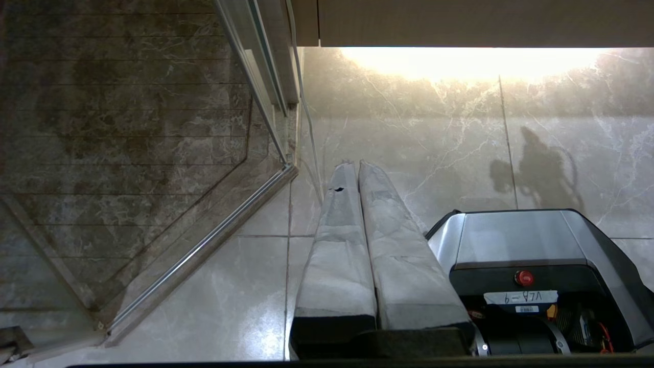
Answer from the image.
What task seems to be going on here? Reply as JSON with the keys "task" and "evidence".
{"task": "unclear; possibly a robot moving or working beside a shower-like enclosure", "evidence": "a grey and black machine base and two long pale covered shapes on a tiled floor next to a metal-framed glass enclosure, with nothing visibly being handled"}
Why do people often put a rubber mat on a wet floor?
A rubber mat gives extra grip, so people are less likely to slip.
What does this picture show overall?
It is a downward view of a tiled room with a glass-sided enclosure on the left, two long pale covered shapes in the middle, and a grey and black machine base at the lower right.
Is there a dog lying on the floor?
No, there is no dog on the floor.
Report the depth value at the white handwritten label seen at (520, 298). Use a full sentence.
The camera sees the white handwritten label seen at (520, 298) at a depth of 51.9 centimetres.
